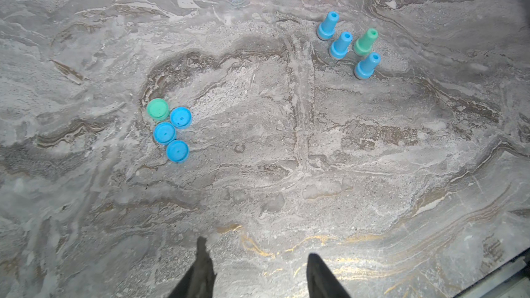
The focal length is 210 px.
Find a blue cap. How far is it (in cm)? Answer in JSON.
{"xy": [177, 151], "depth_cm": 25.6}
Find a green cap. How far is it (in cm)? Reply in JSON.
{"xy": [363, 45], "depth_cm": 32.0}
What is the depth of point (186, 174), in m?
0.256
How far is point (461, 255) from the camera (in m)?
0.267
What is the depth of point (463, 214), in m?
0.282
